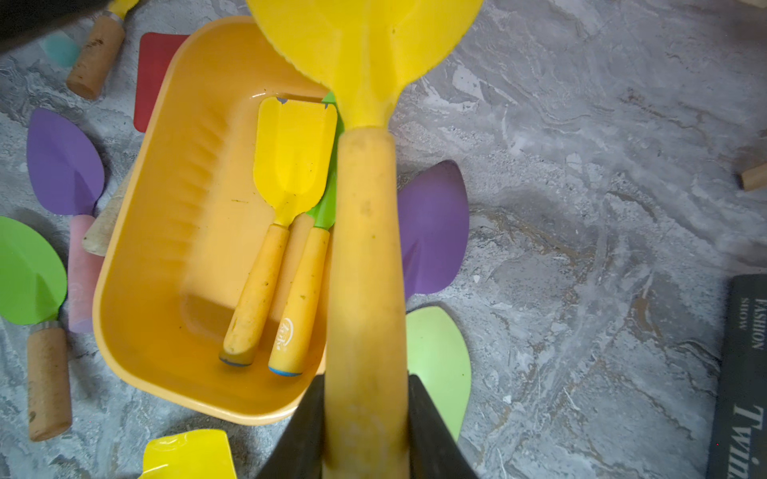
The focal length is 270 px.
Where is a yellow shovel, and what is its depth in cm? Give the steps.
Position in the image: (297, 125)
Endpoints: (264, 324), (300, 101)
Apparent size = sqrt((300 - 264)**2 + (324 - 101)**2) = 226 px
Real size ~ 17.1 cm
Depth = focal length * real size / apparent size = 270 * 17.1 / 226 = 20.4 cm
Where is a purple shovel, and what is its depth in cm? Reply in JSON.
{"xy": [432, 202], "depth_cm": 21.6}
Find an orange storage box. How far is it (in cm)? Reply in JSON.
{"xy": [195, 215], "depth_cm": 23.7}
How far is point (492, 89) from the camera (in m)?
0.240
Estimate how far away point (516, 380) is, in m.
0.208
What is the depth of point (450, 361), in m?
0.207
